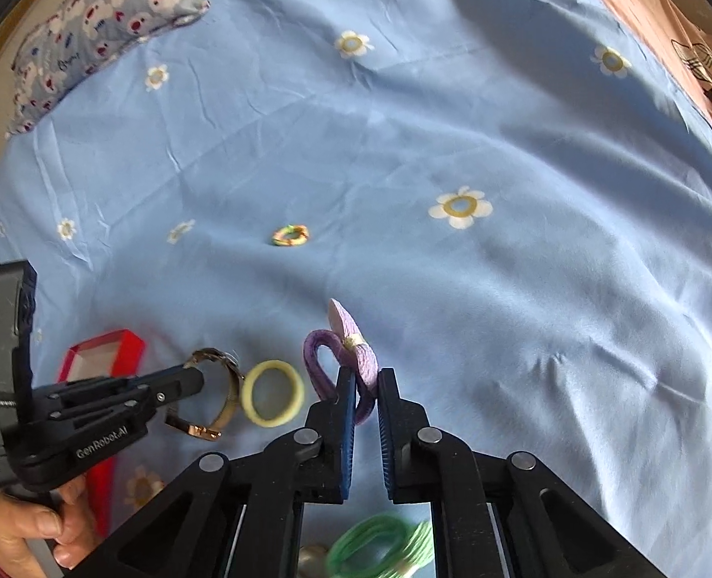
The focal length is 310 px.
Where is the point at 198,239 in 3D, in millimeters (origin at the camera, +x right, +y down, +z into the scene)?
(-173, -55, 305)

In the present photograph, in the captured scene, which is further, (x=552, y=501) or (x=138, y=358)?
(x=138, y=358)

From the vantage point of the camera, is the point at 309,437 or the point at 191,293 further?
the point at 191,293

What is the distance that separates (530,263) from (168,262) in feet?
1.172

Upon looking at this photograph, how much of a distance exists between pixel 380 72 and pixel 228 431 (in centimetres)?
39.3

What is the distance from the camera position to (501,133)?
10.78 inches

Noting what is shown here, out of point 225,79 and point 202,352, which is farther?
point 225,79

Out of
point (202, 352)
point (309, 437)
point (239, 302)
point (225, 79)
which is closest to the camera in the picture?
point (309, 437)

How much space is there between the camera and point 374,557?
0.095 meters

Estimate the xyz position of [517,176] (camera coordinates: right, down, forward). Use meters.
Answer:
(0.134, -0.095, 0.220)

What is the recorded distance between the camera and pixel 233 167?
35.6cm

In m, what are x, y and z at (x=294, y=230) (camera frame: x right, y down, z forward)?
(-0.052, -0.050, 0.255)

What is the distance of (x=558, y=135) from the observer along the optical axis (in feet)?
0.785

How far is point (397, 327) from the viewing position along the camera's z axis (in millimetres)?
160

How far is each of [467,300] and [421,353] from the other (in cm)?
3.6

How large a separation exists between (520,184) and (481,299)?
0.422ft

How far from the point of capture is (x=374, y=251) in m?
0.204

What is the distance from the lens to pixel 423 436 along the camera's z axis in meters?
0.071

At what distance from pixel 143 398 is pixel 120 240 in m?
0.413

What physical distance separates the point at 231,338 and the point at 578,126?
38.5cm

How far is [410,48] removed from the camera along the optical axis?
0.975 feet

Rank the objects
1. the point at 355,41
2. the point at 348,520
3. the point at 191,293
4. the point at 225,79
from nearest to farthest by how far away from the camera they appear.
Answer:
1. the point at 348,520
2. the point at 191,293
3. the point at 355,41
4. the point at 225,79

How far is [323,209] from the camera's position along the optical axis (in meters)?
0.267
